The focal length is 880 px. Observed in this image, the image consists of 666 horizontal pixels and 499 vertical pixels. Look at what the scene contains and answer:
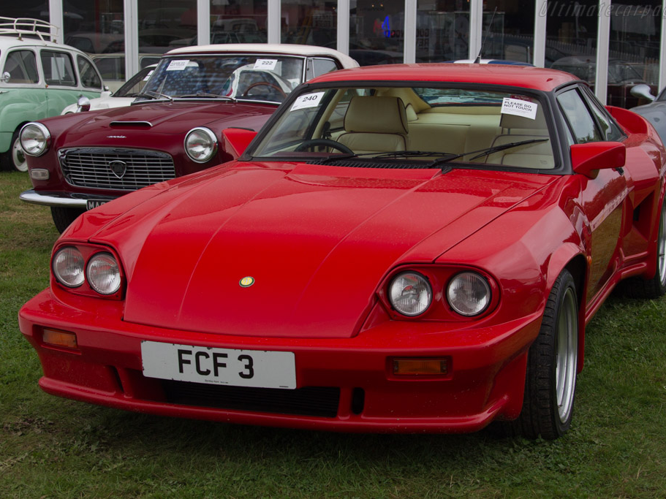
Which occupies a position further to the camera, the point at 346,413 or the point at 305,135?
the point at 305,135

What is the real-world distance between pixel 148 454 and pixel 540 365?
1326 millimetres

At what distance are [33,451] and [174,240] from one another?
2.78ft

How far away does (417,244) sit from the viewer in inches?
106

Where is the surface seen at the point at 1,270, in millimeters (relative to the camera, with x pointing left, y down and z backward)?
(2117, 136, -5637)

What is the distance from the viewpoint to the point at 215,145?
5827 millimetres

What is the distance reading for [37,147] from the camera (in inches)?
249

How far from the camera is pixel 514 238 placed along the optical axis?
2738 mm

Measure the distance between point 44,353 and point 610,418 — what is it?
6.69 feet

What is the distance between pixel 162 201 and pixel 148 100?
3974 mm

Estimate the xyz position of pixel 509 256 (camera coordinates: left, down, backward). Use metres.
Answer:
(-0.54, 0.02, -2.66)

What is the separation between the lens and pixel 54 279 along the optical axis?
118 inches

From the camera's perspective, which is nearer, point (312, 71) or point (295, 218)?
point (295, 218)

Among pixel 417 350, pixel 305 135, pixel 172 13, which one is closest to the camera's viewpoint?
pixel 417 350

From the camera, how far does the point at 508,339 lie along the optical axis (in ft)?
8.37

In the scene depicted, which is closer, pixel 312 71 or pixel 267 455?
pixel 267 455

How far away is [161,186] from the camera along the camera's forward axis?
362 cm

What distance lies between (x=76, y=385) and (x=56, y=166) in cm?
372

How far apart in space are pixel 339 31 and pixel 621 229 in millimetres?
11944

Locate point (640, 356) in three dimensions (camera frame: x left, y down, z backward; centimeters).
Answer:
(-140, 49, -397)

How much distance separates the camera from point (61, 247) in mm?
3003

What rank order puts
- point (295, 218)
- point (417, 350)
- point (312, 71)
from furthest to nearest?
point (312, 71), point (295, 218), point (417, 350)

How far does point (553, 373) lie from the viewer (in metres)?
2.83
